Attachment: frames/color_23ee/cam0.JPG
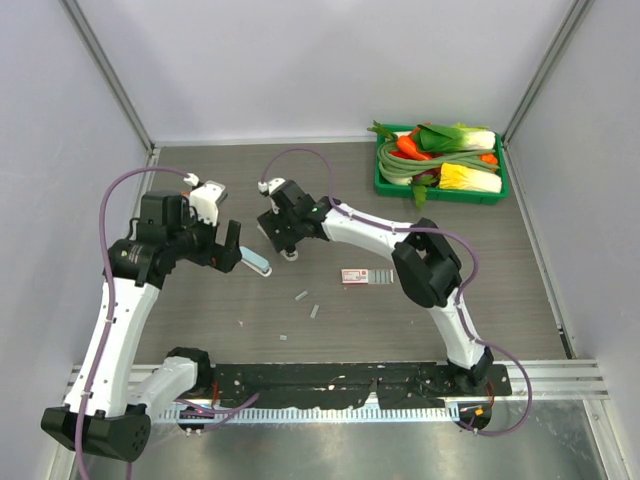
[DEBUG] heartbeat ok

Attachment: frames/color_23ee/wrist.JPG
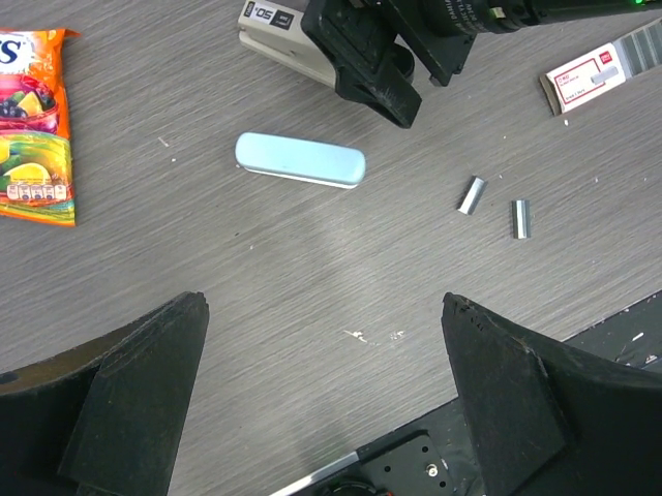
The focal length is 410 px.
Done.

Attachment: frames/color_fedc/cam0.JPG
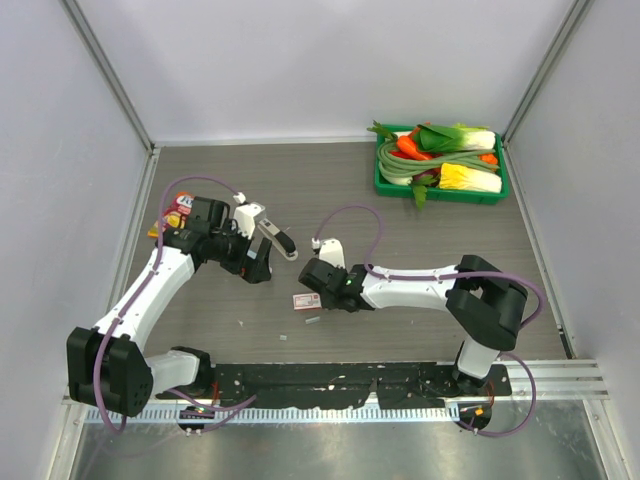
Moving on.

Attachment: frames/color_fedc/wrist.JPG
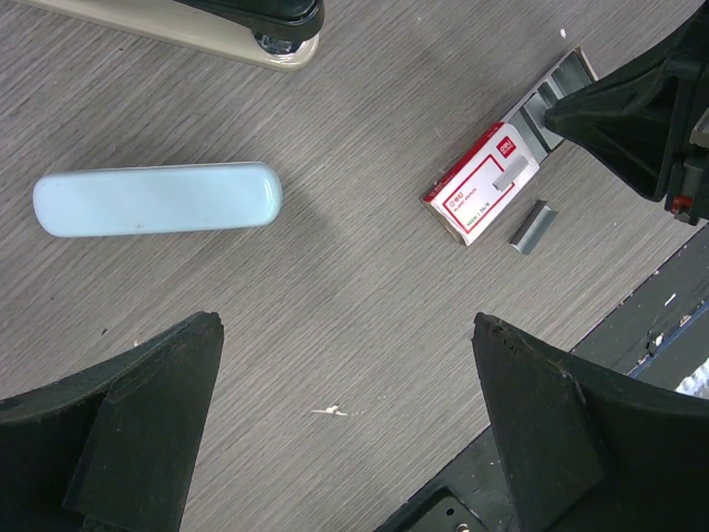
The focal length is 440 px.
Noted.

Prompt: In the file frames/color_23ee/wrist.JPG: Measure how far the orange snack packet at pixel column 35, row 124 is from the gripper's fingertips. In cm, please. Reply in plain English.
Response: The straight-line distance between the gripper tips and the orange snack packet at pixel column 35, row 124 is 31.2 centimeters.

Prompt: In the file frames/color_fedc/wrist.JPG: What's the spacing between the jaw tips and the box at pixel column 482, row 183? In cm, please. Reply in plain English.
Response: Measured from the fingertips, the box at pixel column 482, row 183 is 15.5 centimeters away.

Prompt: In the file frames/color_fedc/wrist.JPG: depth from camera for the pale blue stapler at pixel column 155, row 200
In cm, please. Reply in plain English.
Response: From the lens, the pale blue stapler at pixel column 155, row 200 is about 18.5 centimeters away.

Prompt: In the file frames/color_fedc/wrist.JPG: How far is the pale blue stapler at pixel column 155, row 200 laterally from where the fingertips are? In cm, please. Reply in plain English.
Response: Lining my fingers up with the pale blue stapler at pixel column 155, row 200 takes a sideways move of 8.2 centimeters to the left.

